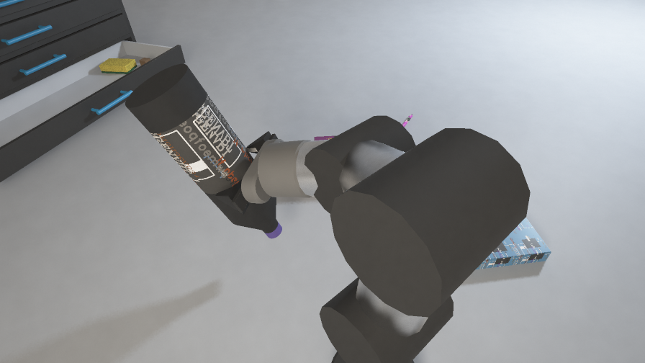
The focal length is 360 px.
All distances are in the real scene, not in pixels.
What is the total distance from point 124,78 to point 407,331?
1.102 metres

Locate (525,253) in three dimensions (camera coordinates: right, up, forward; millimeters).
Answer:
(356, -126, 641)

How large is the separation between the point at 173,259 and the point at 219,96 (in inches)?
24.82

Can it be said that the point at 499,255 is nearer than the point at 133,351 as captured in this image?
No

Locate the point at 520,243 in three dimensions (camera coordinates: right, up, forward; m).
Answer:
(0.356, -0.112, 0.656)

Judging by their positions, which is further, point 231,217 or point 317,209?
point 317,209

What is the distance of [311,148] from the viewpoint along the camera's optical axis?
1.445ft

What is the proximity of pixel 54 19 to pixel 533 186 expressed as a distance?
4.473ft

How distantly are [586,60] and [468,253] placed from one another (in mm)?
1453

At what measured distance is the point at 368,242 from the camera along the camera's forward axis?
236 millimetres

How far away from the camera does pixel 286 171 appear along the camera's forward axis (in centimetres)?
44.6

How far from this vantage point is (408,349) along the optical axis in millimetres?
329

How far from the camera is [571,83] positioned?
116.3 centimetres

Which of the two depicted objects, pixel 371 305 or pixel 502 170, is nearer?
pixel 502 170

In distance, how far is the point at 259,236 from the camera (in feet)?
2.353

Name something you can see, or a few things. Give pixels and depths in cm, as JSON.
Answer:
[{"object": "bottle", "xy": [199, 140], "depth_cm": 45.9}]

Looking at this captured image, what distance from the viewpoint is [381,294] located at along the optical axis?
255 mm

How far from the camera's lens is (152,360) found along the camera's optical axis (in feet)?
1.780
